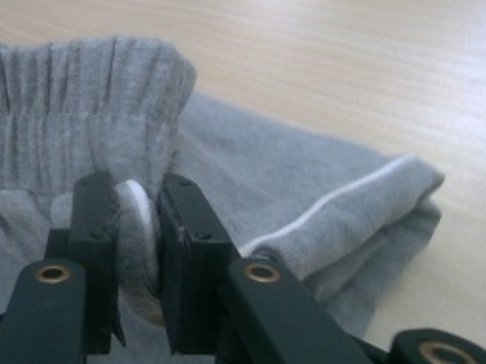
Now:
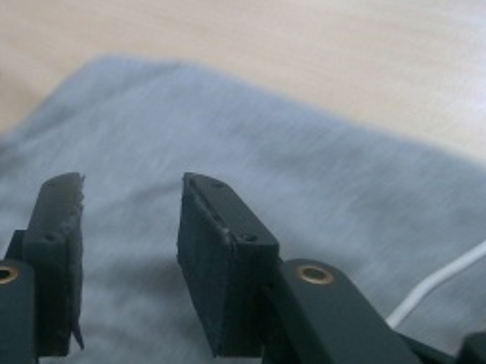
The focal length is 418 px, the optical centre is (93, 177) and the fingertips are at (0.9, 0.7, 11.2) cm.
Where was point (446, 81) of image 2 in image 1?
[372, 101]
